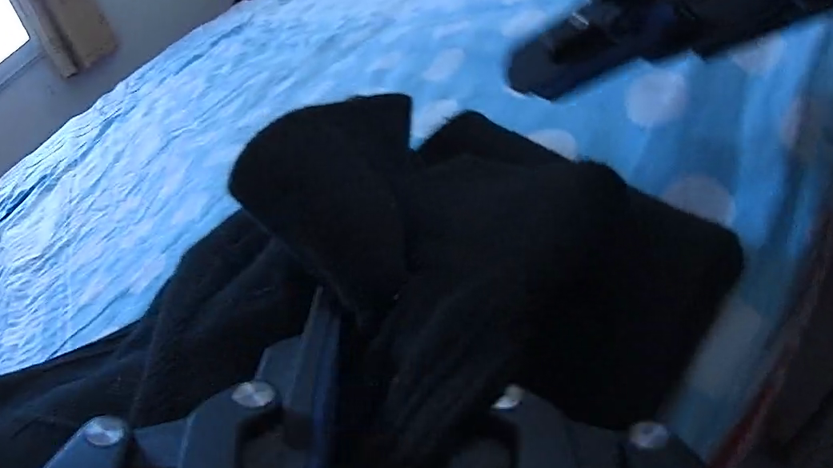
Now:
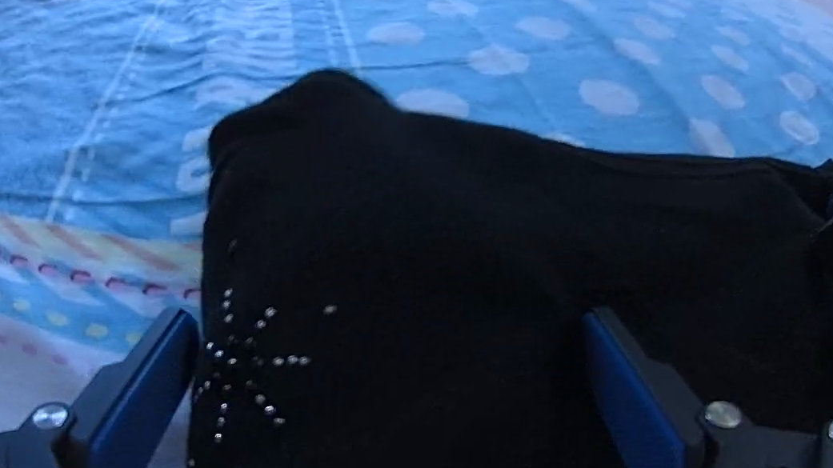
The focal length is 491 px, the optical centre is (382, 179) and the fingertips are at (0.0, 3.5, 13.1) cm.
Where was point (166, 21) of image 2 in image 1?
out of view
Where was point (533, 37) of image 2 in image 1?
[179, 227]
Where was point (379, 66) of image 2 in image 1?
[80, 329]
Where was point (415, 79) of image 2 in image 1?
[98, 328]
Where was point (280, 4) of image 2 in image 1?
[41, 302]
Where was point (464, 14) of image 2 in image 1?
[141, 235]
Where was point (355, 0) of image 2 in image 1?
[81, 269]
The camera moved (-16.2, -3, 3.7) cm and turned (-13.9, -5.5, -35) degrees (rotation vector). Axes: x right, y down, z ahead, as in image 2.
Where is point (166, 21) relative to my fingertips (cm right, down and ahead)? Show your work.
In image 1: out of view, so can't triangulate
Depth ≈ 28.0 cm
Right of the camera ≈ -13.7 cm
Down from the camera ≈ -10.1 cm
Offset = (right, down, depth) - fingertips = (-13.7, -10.1, 28.0) - (0.0, 3.5, 13.1) = (-13.7, -13.6, 14.9) cm
Between the fingers? no
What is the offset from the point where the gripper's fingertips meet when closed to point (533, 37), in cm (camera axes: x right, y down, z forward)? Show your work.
In image 1: (179, 227)
Lens distortion: too large to triangulate
Depth ≈ 26.3 cm
Right of the camera ≈ 8.6 cm
Down from the camera ≈ -8.1 cm
Offset = (right, down, depth) - fingertips = (8.6, -8.1, 26.3) - (0.0, 3.5, 13.1) = (8.6, -11.6, 13.2) cm
Between the fingers? no
